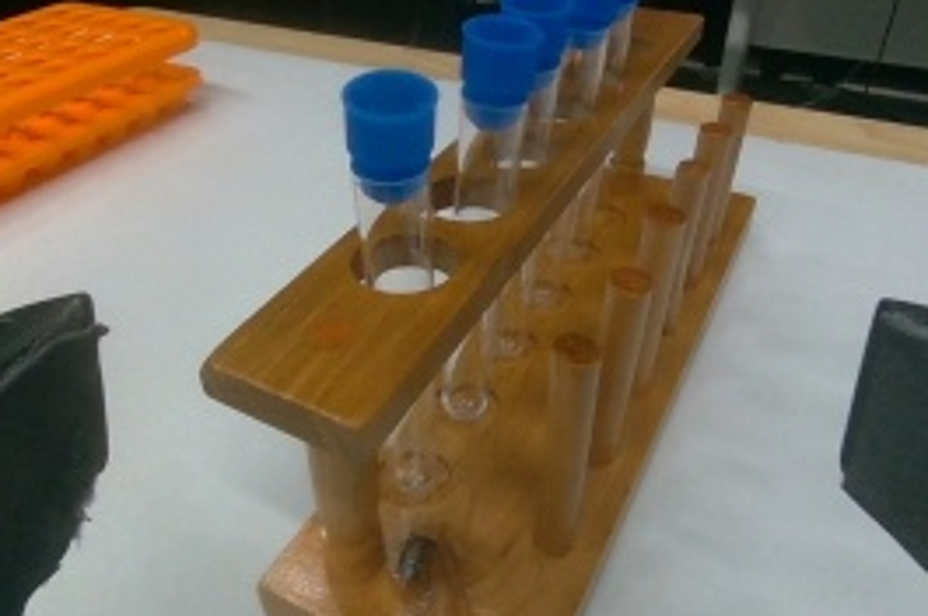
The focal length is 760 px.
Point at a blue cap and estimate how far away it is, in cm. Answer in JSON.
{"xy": [386, 96], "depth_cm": 13.4}
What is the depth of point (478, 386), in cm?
22.5
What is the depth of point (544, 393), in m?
0.223
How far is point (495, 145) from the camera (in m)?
0.162
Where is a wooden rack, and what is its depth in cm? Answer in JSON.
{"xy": [428, 589], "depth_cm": 17.2}
